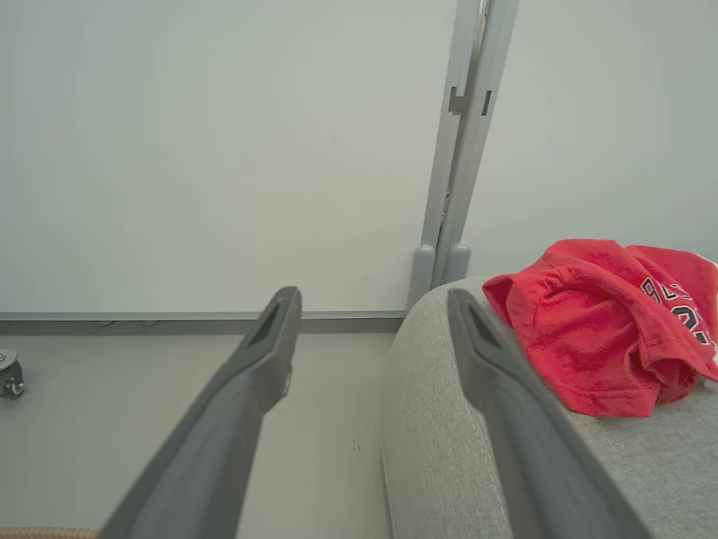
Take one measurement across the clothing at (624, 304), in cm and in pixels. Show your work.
Actual size ≈ 14.2 cm
Edges: (589, 239), (677, 399)
Apparent size = √((677 - 589)² + (399 - 239)²) = 183 px
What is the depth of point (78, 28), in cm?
45.6
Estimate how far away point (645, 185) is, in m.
0.647
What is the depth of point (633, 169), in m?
0.629
